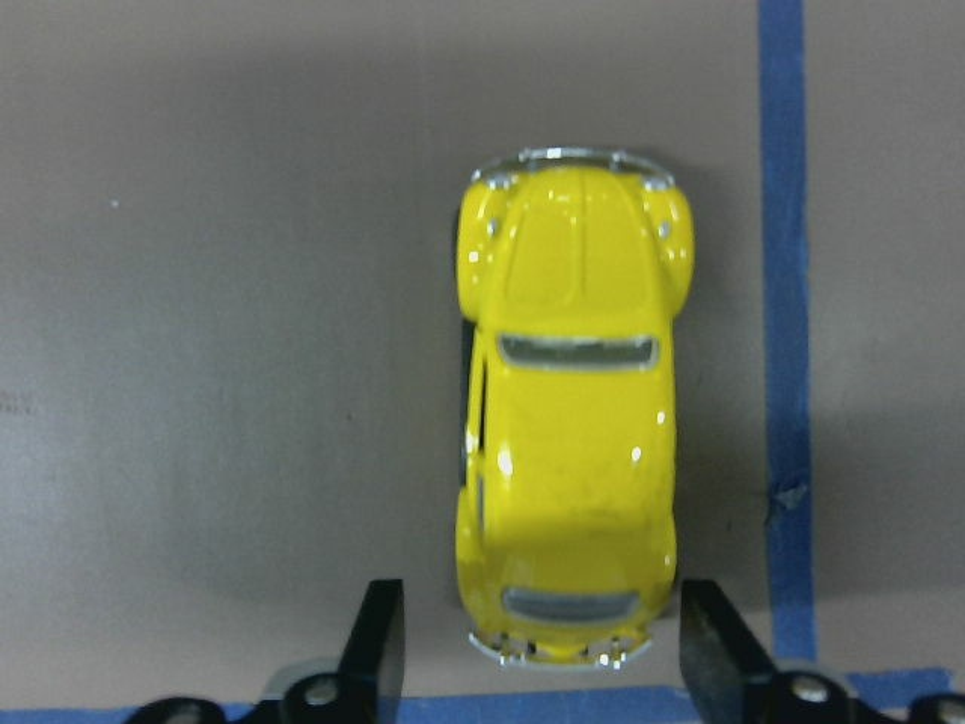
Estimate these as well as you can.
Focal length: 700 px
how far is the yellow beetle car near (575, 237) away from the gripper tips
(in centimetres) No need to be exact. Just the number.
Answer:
9
